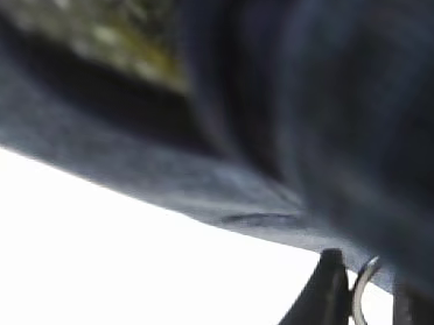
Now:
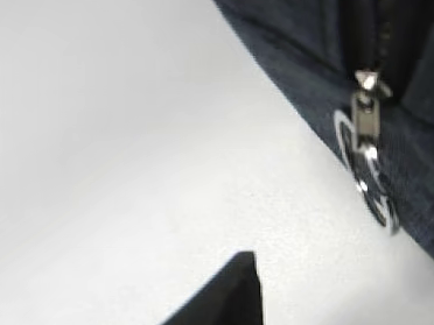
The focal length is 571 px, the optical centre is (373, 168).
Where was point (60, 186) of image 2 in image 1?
out of view
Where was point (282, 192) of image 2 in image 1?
hidden
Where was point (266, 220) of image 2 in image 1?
hidden
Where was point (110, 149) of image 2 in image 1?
[165, 292]
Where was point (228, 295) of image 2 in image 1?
on the gripper
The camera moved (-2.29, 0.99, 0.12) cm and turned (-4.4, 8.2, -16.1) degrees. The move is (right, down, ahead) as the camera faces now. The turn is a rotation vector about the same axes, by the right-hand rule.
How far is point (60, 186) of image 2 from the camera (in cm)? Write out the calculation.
Same point in image 1: out of view, so can't triangulate
Estimated depth ≈ 20.2 cm
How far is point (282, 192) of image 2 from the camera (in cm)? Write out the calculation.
Same point in image 1: hidden, so can't triangulate
Estimated depth ≈ 19.6 cm
